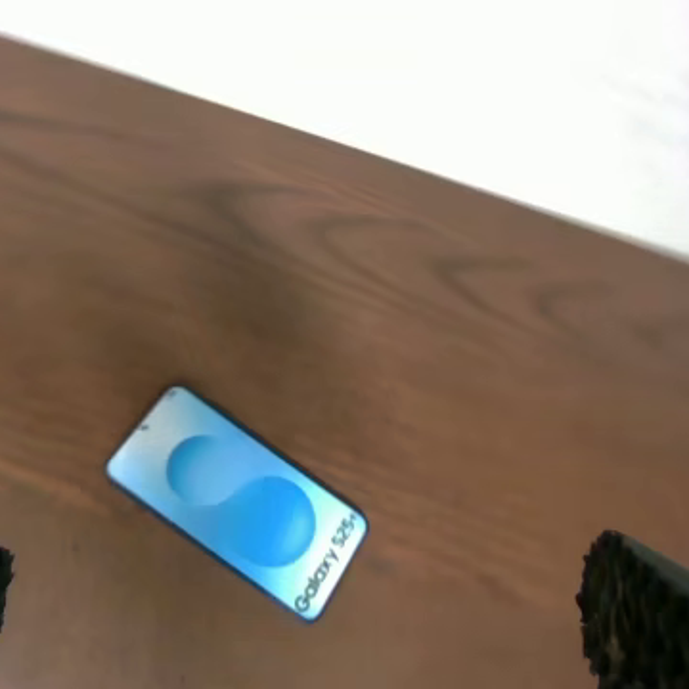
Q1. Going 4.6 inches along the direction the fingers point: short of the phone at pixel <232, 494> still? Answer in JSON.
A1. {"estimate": true}

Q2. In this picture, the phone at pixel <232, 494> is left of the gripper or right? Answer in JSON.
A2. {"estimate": "left"}

